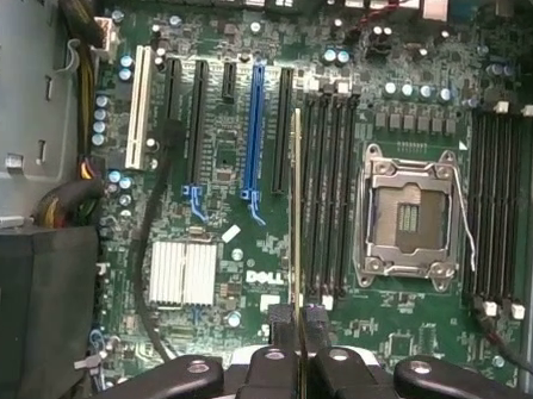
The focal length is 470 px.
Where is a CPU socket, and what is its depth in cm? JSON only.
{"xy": [406, 229], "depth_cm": 33.8}
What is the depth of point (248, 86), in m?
0.341
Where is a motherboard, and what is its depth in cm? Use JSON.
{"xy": [334, 124], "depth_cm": 34.0}
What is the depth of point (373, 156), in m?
0.342
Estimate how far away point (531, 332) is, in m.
0.335
